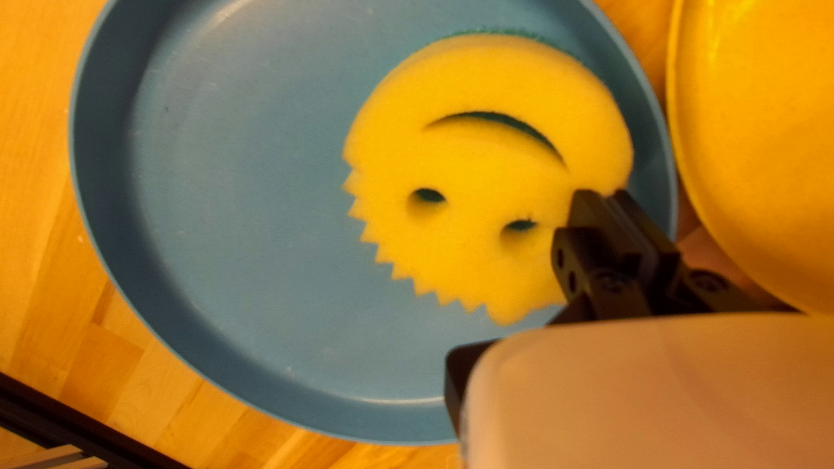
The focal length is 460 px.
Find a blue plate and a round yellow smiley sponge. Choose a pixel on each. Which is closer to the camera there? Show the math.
Blue plate: pixel (224, 84), depth ≈ 19.1 cm
Round yellow smiley sponge: pixel (491, 130), depth ≈ 15.0 cm
Depths: 15.0 < 19.1
Closer: round yellow smiley sponge
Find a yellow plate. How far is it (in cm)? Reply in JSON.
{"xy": [751, 46], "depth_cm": 16.0}
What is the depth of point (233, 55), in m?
0.18
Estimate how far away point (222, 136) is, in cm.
20.2
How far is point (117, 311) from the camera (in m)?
0.27
